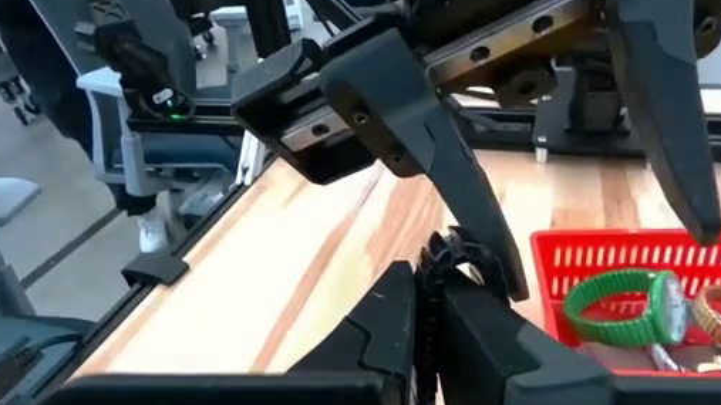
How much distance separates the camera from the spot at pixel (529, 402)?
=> Approximately 5.1 cm
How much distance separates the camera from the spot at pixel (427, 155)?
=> Approximately 12.4 cm
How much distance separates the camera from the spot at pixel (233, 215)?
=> Approximately 48.5 cm
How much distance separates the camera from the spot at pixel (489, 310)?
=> Approximately 7.8 cm
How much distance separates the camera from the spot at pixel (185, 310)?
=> Approximately 38.1 cm
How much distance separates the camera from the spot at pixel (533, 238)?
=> Approximately 30.6 cm
